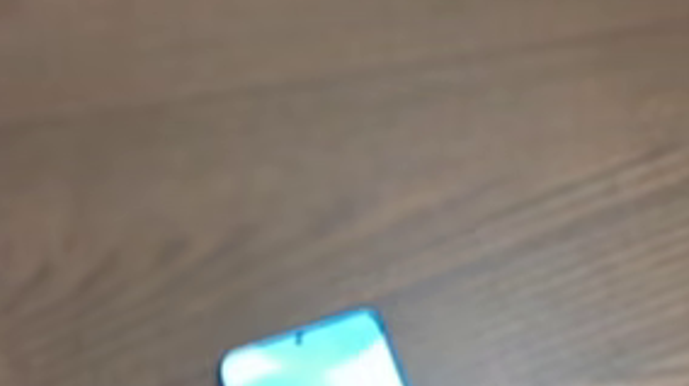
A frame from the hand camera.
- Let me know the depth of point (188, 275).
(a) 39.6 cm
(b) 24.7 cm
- a
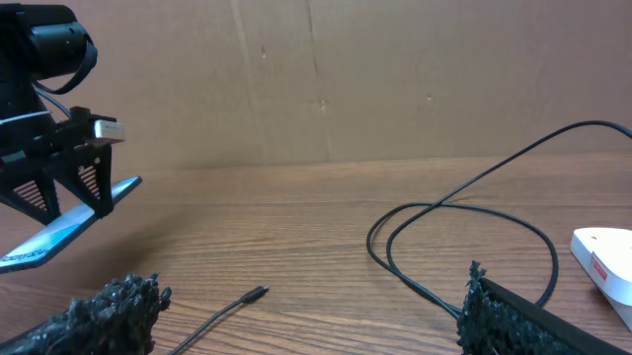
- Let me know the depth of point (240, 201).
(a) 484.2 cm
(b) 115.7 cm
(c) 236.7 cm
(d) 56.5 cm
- d
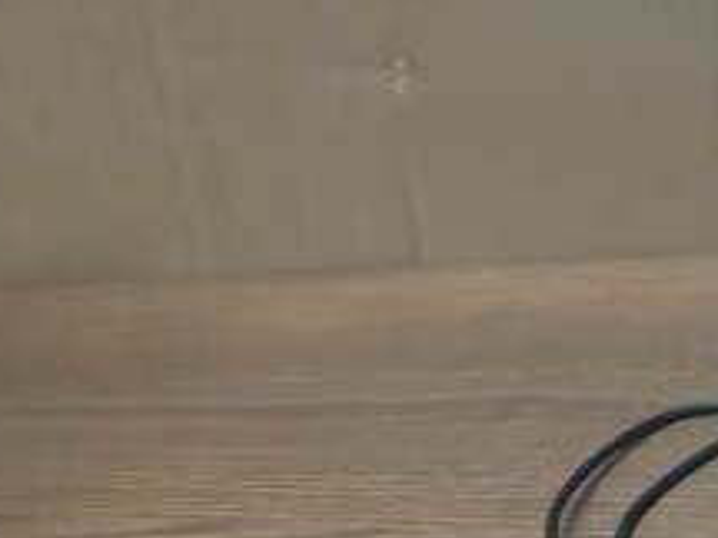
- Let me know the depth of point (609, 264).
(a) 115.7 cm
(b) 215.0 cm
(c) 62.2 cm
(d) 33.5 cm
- c
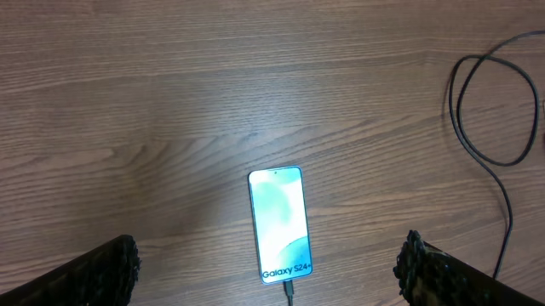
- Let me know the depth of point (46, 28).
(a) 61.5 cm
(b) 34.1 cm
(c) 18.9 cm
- b
